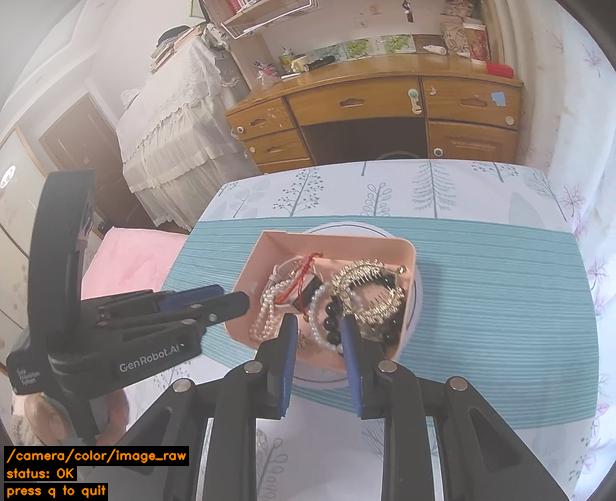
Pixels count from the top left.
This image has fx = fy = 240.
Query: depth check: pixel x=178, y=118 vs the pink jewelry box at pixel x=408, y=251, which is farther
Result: Pixel x=178, y=118.
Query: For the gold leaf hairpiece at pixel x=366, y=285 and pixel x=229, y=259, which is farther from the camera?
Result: Pixel x=229, y=259.
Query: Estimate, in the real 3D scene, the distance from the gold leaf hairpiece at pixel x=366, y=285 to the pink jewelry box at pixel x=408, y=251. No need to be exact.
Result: 0.06 meters.
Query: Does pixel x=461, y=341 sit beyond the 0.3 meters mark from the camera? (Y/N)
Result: N.
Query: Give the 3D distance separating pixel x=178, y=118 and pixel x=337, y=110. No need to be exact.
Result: 0.87 meters.
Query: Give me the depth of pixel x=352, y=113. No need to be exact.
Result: 0.71 meters.
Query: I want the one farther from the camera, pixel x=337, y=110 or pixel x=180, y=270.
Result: Pixel x=337, y=110.
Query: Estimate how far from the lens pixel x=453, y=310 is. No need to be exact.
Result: 0.20 meters.
